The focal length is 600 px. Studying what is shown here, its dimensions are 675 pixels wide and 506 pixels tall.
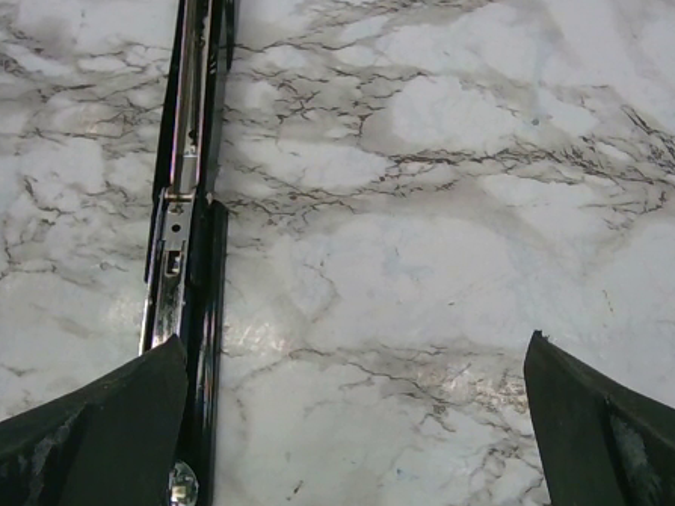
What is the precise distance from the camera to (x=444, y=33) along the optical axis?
0.32 m

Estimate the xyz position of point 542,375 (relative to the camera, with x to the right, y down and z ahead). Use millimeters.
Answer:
(47, 28, 131)

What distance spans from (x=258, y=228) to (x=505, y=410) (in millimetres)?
144

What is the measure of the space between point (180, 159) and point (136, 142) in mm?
46

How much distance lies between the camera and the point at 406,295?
0.28 metres

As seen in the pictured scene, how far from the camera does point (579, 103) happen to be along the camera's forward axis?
306 mm

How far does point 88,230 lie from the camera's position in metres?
0.29

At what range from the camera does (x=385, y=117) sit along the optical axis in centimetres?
30.7

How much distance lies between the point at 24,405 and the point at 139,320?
62 millimetres

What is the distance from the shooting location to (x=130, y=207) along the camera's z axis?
297mm

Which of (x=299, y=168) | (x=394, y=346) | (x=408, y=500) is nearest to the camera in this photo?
(x=408, y=500)

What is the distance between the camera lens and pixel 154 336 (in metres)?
0.26

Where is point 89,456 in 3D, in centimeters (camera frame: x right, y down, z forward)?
(-4.2, 3.4, 10.1)

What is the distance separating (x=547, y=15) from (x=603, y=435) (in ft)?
0.94

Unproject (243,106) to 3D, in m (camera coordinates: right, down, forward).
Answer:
(-0.048, -0.075, 0.312)

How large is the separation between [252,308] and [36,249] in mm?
108

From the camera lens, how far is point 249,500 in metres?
0.26

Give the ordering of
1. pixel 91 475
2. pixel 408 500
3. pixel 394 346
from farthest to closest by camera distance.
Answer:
pixel 394 346 → pixel 408 500 → pixel 91 475

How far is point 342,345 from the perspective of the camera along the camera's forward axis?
0.27 meters

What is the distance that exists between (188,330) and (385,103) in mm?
151

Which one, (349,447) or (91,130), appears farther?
(91,130)

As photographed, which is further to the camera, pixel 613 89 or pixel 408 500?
pixel 613 89
